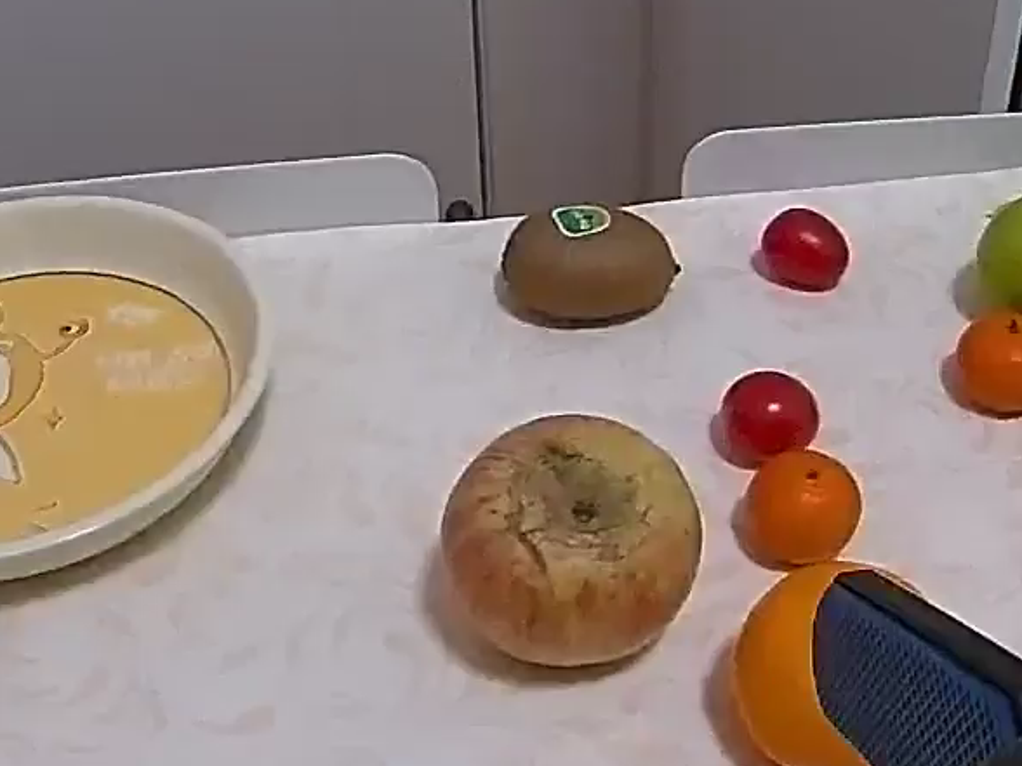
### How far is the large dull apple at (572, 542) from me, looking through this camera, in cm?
It's roughly 32.8 centimeters from the lens.

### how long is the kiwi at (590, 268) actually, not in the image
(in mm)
66 millimeters or so.

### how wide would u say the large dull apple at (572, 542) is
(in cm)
Close to 6.9 centimeters.

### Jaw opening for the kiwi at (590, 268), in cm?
4.4 centimeters

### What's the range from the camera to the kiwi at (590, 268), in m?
It's 0.465 meters away.

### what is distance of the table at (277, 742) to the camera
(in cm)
34.5 centimeters, roughly.

